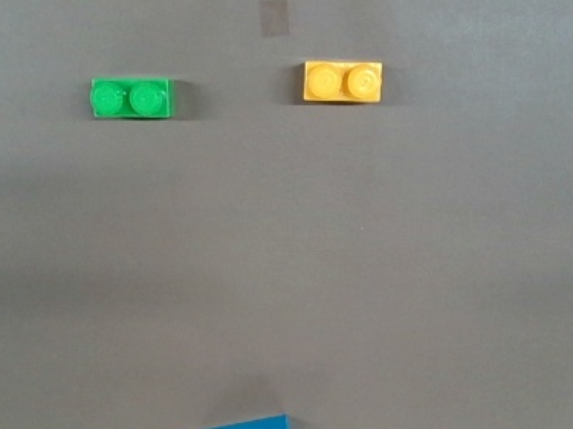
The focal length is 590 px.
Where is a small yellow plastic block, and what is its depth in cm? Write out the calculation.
Pixel: (333, 81)
Endpoints: (304, 81), (381, 81)
Apparent span = 381 - 304 = 77 px
Actual span ≈ 6.1 cm
Distance = focal length × actual span / apparent span = 590 × 6.1 / 77 = 46.7 cm
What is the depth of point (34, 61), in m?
0.514
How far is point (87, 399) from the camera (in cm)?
60.5
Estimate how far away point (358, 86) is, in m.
0.474
